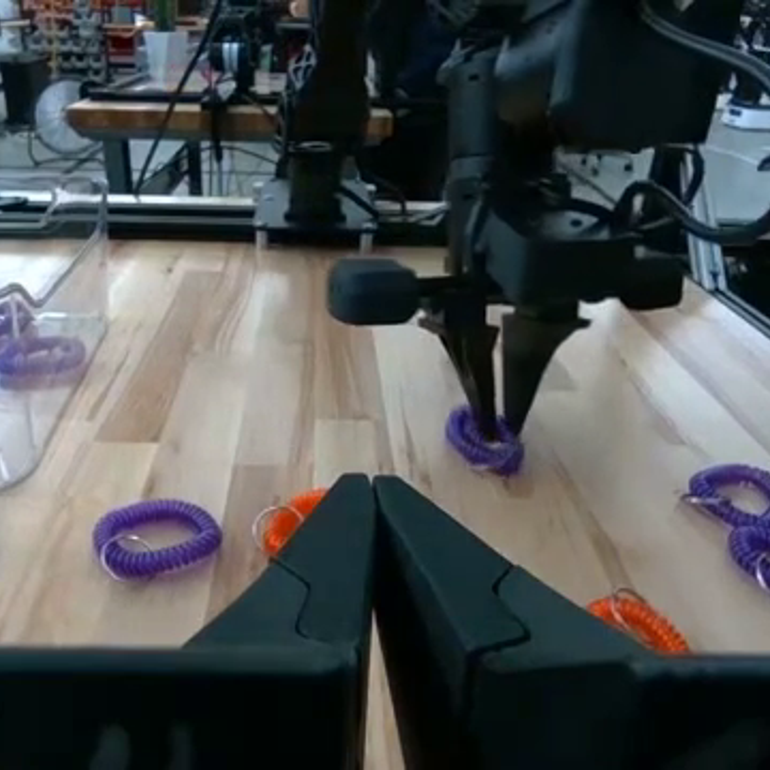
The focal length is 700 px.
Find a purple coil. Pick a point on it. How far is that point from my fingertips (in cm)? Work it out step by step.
Where the fingertips would meet: pixel (382, 514), depth: about 11.0 cm
Purple coil: pixel (490, 456), depth: about 37.3 cm
Forward = object depth - fingertip depth = 37.3 - 11.0 = 26.3 cm
Right of the fingertips: about 8.3 cm
Down from the fingertips: about 1.5 cm
Total distance = sqrt(forward^2 + right^2 + down^2) = sqrt(26.3^2 + 8.3^2 + 1.5^2) = 27.6 cm
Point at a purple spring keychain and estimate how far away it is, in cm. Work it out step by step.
Pixel: (133, 565)
Edges: (98, 553), (215, 520)
Span in the image = sqrt((215 - 98)^2 + (553 - 520)^2) = 122 px
True span: about 5.3 cm
Depth = focal length * true span / span in the image = 700 * 5.3 / 122 = 30.4 cm
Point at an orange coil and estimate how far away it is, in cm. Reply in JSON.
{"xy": [638, 612], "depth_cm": 27.2}
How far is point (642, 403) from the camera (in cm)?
44.0
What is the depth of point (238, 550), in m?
0.311
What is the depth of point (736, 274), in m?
0.715
